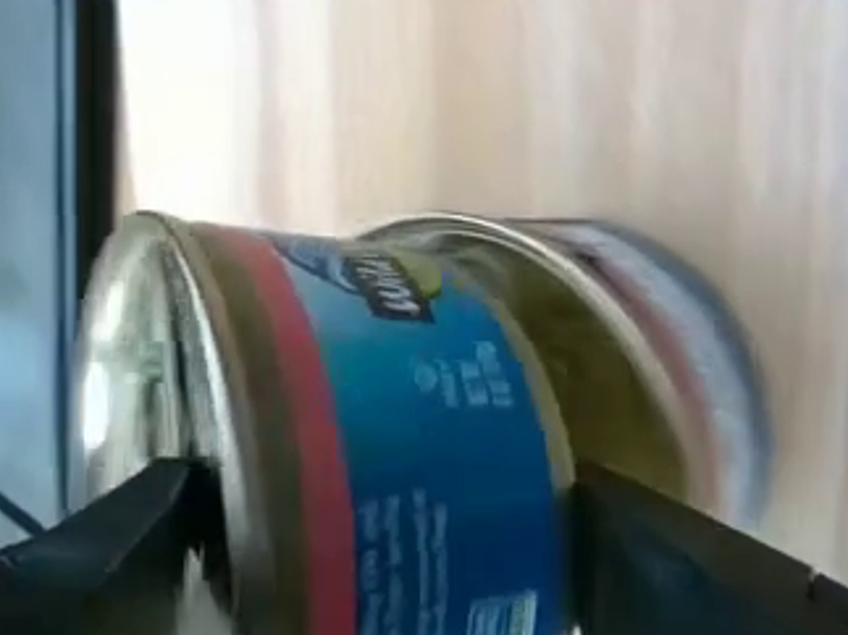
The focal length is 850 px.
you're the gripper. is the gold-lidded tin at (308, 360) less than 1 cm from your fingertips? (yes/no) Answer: No
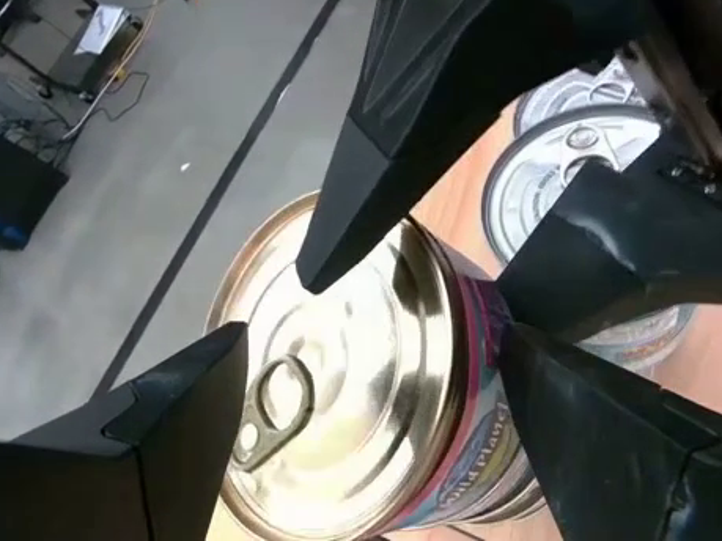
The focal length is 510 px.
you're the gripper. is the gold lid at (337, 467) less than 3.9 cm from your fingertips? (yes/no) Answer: Yes
